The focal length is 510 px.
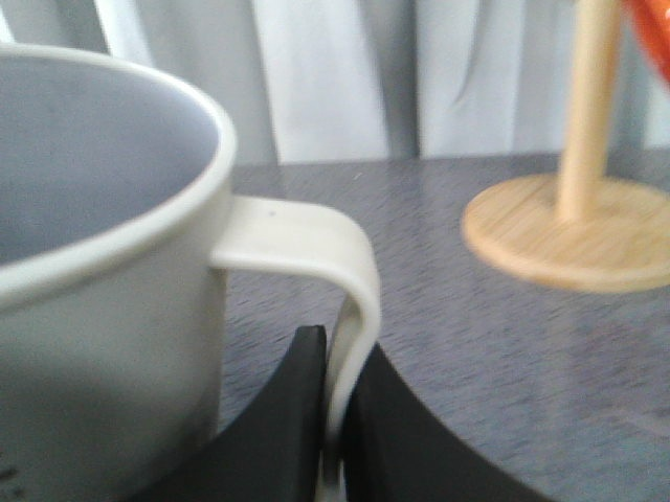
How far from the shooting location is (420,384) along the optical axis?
222mm

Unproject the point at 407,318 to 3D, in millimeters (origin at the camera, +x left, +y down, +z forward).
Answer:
(-39, 40, 262)

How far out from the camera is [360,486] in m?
0.070

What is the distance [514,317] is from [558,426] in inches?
2.59

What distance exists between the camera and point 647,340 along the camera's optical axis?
23.2cm

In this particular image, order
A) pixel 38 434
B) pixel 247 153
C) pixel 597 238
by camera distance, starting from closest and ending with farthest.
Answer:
pixel 38 434
pixel 597 238
pixel 247 153

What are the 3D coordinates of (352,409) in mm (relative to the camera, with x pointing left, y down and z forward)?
(-3, 28, 85)

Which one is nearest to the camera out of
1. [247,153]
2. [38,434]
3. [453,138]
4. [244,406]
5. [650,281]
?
[38,434]

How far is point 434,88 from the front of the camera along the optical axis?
0.430 m

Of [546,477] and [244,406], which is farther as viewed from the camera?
[244,406]

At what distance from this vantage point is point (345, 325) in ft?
0.286

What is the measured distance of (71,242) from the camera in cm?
11.8

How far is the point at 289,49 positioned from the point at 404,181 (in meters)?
0.149

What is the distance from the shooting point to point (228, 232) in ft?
0.250

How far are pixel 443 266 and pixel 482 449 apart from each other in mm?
126

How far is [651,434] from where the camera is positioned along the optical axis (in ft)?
0.623

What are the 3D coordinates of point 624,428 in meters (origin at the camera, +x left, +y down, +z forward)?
(-0.109, 0.071, 0.194)

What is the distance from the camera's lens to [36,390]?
6.1 cm

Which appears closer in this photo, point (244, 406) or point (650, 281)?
point (244, 406)

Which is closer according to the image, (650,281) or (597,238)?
(650,281)

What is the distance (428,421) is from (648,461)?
151 millimetres

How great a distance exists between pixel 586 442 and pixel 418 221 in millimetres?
187

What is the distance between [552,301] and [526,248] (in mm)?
37
